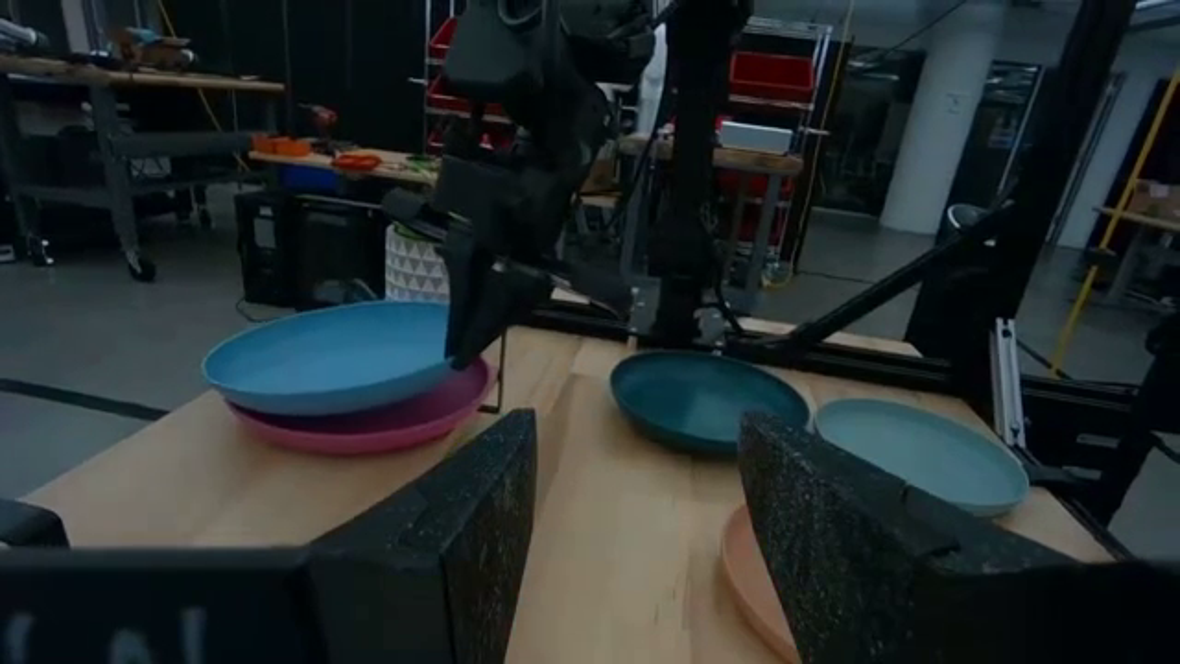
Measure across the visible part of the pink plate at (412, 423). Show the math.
Actual size ≈ 15.7 cm
Opposite edges: (257, 435), (484, 397)
Size in the image = √((484 − 257)² + (435 − 397)²) = 230 px
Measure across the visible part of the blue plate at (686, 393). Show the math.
Actual size ≈ 19.3 cm
Opposite edges: (612, 392), (808, 417)
Size in the image = √((808 − 612)² + (417 − 392)²) = 198 px
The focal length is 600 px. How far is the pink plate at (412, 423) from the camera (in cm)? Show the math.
Distance from the camera = focal length × actual size / size in the image = 600 × 15.7 / 230 = 41.0 cm
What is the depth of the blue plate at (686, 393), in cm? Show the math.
Distance from the camera = focal length × actual size / size in the image = 600 × 19.3 / 198 = 58.5 cm
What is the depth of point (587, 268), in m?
0.36
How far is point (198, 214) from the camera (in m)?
3.90
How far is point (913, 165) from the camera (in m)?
4.64
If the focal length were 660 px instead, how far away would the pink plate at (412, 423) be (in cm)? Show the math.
Distance from the camera = focal length × actual size / size in the image = 660 × 15.7 / 230 = 45.1 cm
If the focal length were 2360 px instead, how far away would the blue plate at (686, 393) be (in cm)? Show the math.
Distance from the camera = focal length × actual size / size in the image = 2360 × 19.3 / 198 = 230.0 cm
